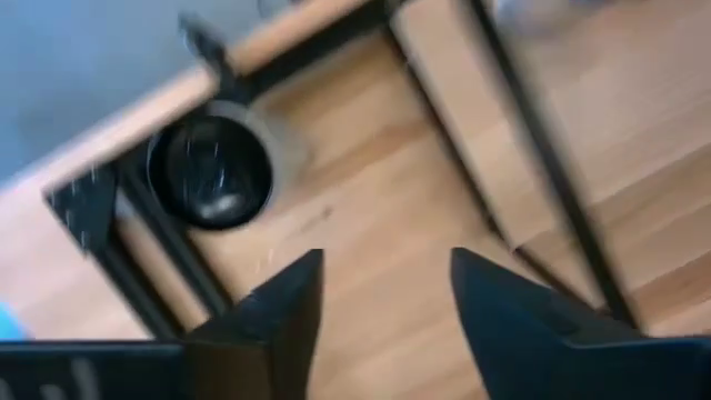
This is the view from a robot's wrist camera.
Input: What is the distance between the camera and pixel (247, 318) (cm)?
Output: 6.4 cm, roughly.
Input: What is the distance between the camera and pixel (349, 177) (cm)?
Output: 31.0 cm, roughly.
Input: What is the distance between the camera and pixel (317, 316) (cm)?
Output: 9.3 cm, roughly.
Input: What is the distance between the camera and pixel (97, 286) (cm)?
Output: 31.1 cm, roughly.
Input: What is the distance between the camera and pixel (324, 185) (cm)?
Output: 31.0 cm, roughly.
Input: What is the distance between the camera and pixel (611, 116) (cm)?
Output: 26.1 cm, roughly.
